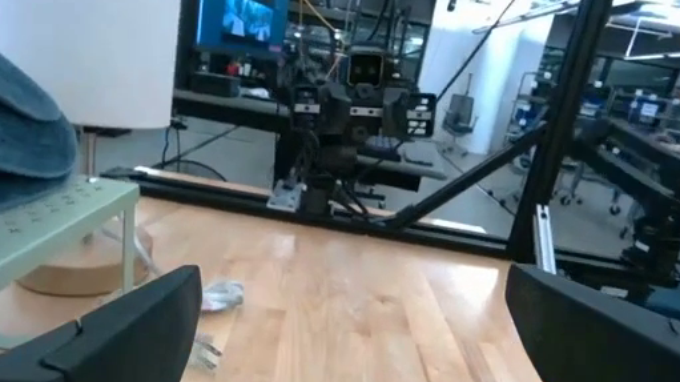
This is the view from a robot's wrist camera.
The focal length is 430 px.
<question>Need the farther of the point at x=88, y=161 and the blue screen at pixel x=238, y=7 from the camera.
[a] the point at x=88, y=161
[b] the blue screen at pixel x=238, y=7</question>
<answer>b</answer>
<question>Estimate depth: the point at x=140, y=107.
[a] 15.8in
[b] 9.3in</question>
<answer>a</answer>
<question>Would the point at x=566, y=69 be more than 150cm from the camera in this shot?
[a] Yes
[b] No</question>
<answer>b</answer>
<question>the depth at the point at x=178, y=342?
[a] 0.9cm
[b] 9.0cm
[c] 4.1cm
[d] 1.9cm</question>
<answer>b</answer>
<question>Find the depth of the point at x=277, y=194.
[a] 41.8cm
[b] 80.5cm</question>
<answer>b</answer>
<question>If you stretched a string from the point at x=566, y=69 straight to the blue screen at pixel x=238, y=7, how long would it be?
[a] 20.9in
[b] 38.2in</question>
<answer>b</answer>
